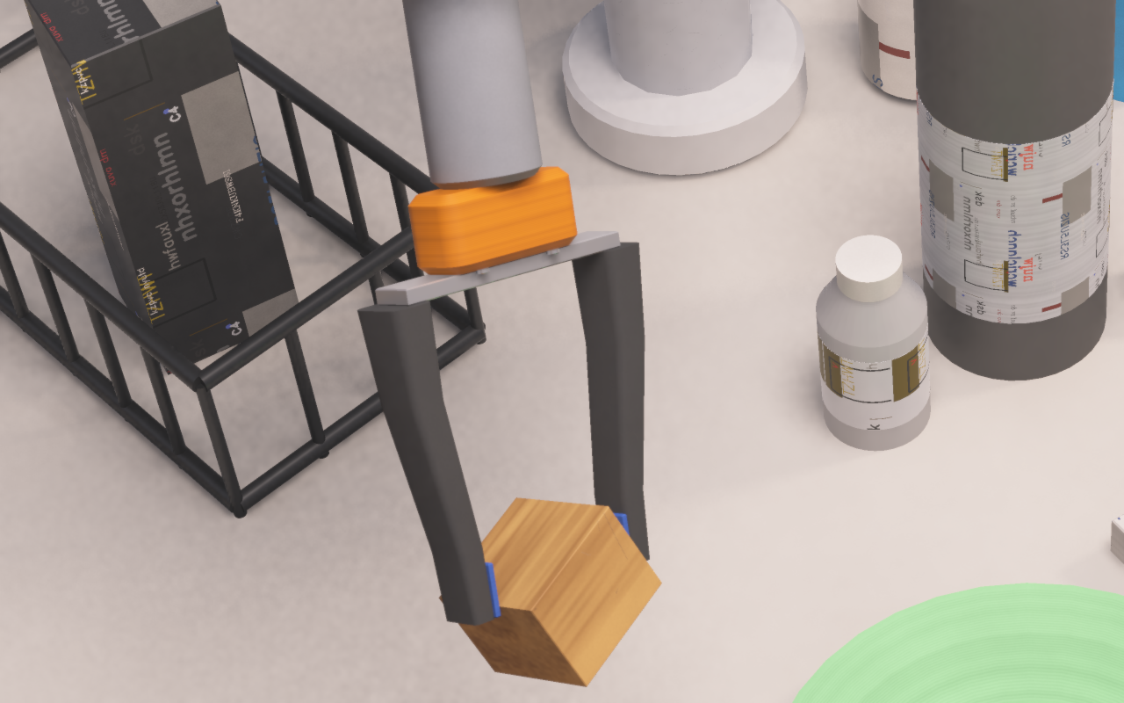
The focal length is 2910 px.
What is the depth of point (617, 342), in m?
1.07
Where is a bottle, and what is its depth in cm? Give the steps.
Pixel: (873, 348)
Edges: (818, 346), (927, 340)
Size in pixels = √((927 - 818)² + (346 - 340)²) = 109 px
Actual size ≈ 5.0 cm
Distance = focal length × actual size / size in pixels = 2910 × 5.0 / 109 = 133.5 cm
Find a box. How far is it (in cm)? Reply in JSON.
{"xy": [169, 164], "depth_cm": 137.2}
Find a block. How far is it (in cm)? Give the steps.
Pixel: (560, 590)
Edges: (483, 539), (620, 639)
Size in pixels = √((620 - 483)² + (639 - 539)²) = 170 px
Actual size ≈ 6.4 cm
Distance = focal length × actual size / size in pixels = 2910 × 6.4 / 170 = 109.6 cm
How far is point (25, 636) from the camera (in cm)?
135.5
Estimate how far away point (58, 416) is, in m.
1.45
